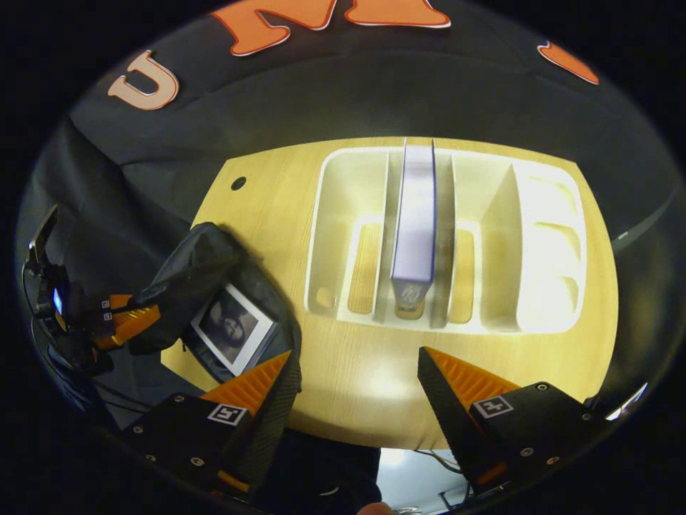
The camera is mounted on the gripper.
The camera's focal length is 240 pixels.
What is the distance between the camera and the point at (x=401, y=151)? Answer: 25.0 cm
What is the distance between the camera and the point at (x=263, y=182)? Answer: 57.9 cm
What is the distance between the camera and the point at (x=231, y=302)? Answer: 40.7 cm
What is the distance between the camera and the point at (x=262, y=327)? Answer: 37.2 cm
What is the distance between the camera and the point at (x=221, y=129)? Answer: 48.1 cm
